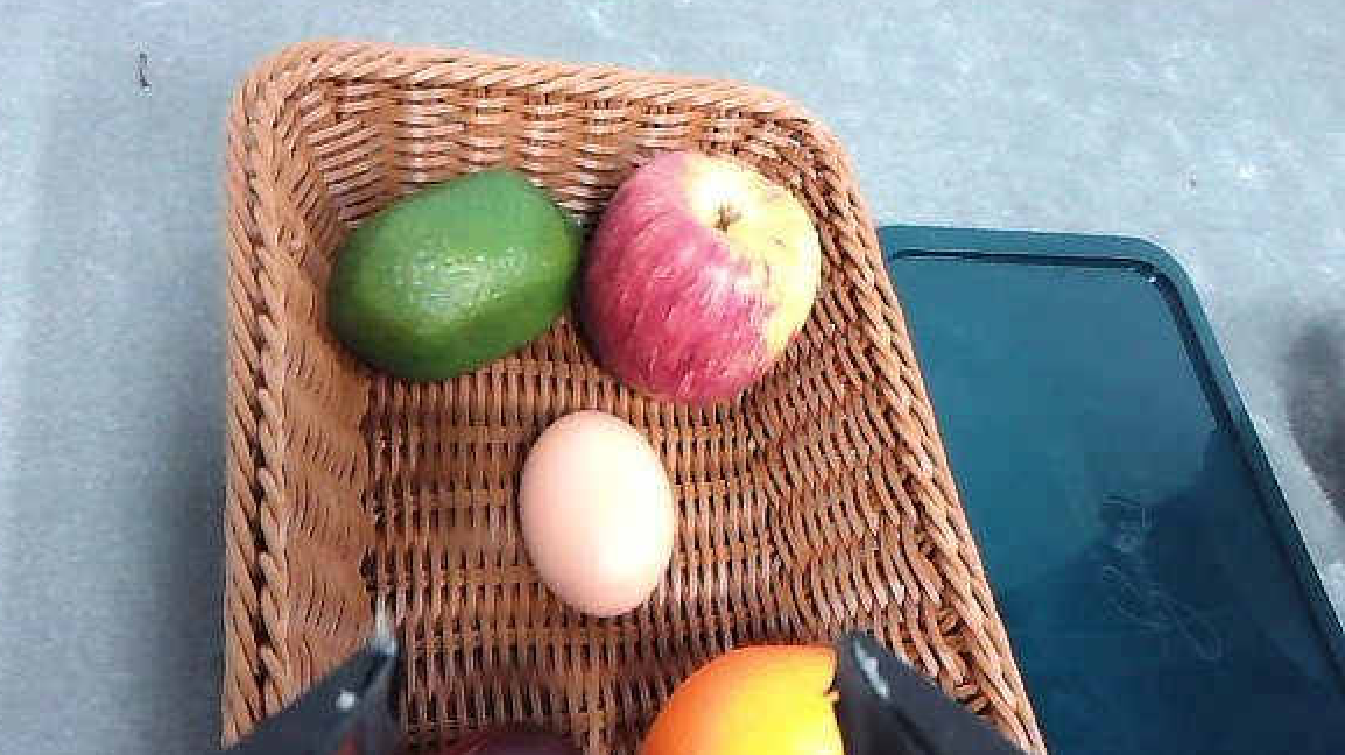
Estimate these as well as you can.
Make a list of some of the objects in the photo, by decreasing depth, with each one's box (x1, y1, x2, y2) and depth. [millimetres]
1. red apple: [580, 151, 821, 403], 300 mm
2. green avocado: [329, 170, 583, 380], 295 mm
3. brown egg: [520, 410, 676, 618], 293 mm

